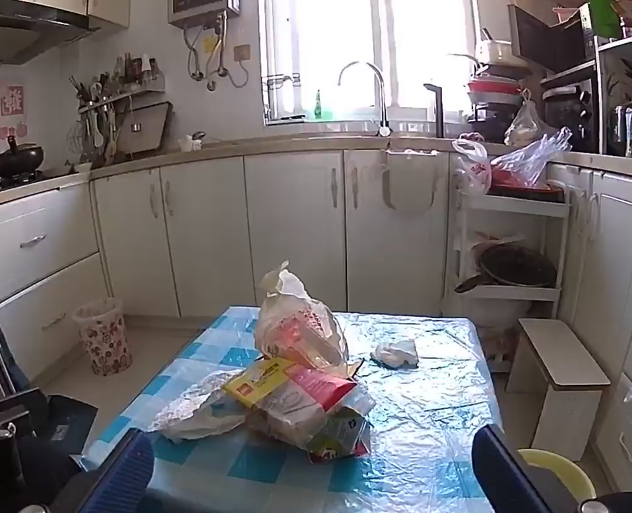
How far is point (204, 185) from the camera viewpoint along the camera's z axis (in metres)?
1.461

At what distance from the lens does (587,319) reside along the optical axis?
35.54 inches

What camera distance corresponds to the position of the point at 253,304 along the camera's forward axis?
5.139 ft

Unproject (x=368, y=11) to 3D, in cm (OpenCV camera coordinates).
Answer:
(26.4, -128.7, 172.3)

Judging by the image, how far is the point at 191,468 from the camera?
0.363m

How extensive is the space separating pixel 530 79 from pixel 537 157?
753 millimetres

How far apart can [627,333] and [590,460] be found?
375 mm

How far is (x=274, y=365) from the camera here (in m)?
0.428

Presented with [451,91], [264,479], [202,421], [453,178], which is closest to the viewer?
[264,479]

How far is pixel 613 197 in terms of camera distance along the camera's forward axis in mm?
776

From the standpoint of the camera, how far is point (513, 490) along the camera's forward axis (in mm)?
73

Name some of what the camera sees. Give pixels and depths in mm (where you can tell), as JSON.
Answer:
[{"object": "low table", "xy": [313, 508], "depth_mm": 311}, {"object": "white cabinets", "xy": [294, 228], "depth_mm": 1447}, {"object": "crumpled tissue", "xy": [396, 353], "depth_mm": 581}, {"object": "sunlit window", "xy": [364, 13]}, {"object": "floral wastebasket", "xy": [103, 336], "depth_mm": 1277}]

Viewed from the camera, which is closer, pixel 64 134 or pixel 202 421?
pixel 202 421

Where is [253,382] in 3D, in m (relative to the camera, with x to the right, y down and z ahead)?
(-0.068, 0.134, 0.401)

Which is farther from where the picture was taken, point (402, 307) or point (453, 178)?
point (402, 307)

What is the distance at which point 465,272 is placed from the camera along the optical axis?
1.262 meters

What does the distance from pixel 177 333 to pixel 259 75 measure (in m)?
1.315

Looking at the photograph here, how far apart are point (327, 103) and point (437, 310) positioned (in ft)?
3.741
